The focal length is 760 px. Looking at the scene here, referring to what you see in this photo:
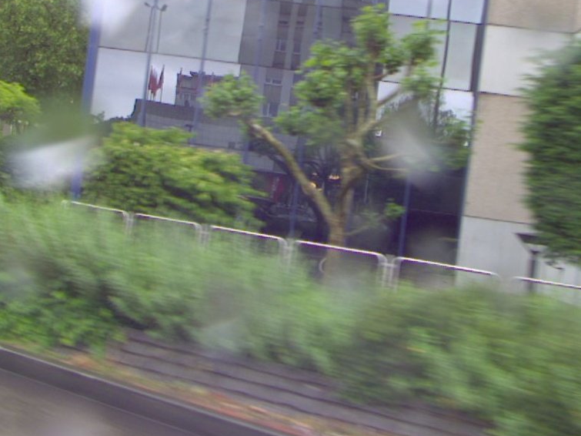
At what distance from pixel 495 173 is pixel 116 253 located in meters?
14.5

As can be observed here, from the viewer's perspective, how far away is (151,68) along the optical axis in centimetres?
1937

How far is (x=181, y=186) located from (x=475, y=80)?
10.0 metres

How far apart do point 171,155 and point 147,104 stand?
762 centimetres

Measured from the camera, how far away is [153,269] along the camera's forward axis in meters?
6.22

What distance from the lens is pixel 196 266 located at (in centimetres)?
652

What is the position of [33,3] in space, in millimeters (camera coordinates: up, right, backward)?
(8931, -11192, -32146)

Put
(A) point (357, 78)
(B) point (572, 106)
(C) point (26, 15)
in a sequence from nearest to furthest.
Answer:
(B) point (572, 106)
(A) point (357, 78)
(C) point (26, 15)

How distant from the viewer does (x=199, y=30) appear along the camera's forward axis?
19265 millimetres

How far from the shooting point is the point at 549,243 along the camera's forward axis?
9335mm

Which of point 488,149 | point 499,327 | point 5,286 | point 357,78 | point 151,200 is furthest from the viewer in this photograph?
point 488,149

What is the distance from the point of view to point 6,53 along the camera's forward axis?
115 ft

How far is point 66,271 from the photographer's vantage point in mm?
6508

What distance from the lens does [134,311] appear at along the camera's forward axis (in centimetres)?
621

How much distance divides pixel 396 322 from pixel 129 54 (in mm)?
15576

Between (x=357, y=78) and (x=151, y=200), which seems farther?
(x=357, y=78)

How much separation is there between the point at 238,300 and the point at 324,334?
2.63ft

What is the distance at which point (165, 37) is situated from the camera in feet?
63.4

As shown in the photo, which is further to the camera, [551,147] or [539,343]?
[551,147]

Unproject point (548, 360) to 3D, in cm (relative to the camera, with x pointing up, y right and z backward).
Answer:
(-91, 169, -515)

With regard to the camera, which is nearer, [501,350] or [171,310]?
[501,350]

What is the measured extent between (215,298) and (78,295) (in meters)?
1.32

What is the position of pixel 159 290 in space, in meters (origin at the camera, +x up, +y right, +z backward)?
(-0.56, -1.08, -6.18)
